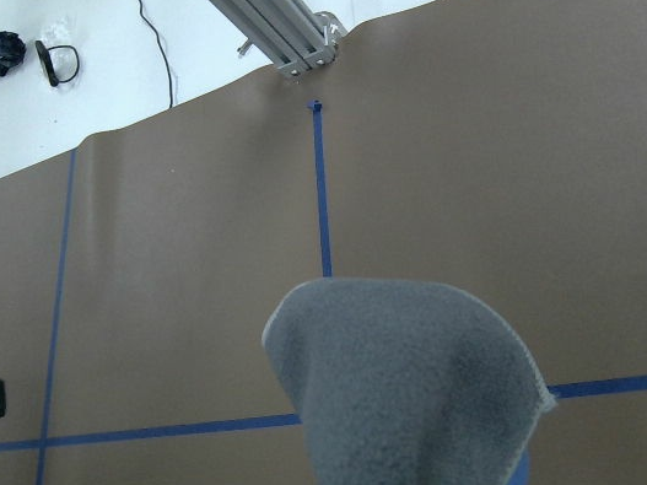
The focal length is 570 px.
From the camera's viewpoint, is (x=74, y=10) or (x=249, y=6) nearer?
(x=249, y=6)

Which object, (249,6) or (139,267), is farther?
(139,267)

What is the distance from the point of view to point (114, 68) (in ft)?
3.285

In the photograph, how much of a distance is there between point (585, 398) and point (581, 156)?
0.195 m

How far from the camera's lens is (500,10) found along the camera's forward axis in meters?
0.542

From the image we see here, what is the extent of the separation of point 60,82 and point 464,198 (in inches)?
34.41

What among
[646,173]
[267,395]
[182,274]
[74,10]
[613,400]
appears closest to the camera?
[613,400]

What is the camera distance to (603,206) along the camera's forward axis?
44.6 cm

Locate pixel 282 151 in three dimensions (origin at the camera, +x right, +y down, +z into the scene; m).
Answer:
(-0.045, -0.100, 0.628)

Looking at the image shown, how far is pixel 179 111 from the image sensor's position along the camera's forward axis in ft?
2.398

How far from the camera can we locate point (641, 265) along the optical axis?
421 millimetres

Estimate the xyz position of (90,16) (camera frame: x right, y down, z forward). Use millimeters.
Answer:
(-441, -428, 1088)

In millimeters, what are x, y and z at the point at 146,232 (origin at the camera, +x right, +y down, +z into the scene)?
(-215, -12, 699)

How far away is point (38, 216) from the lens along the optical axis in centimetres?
81.5

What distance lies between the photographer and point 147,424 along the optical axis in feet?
2.020

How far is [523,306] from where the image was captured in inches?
17.95

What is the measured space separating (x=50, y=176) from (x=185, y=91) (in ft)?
0.767

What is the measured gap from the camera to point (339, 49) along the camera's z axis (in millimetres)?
625

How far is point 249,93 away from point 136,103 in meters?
0.348

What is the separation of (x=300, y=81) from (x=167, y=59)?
15.39 inches

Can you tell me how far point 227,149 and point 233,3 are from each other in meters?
0.179

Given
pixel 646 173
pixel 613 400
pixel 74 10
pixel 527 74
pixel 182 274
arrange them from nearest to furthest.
pixel 613 400 < pixel 646 173 < pixel 527 74 < pixel 182 274 < pixel 74 10

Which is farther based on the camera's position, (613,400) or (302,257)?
(302,257)
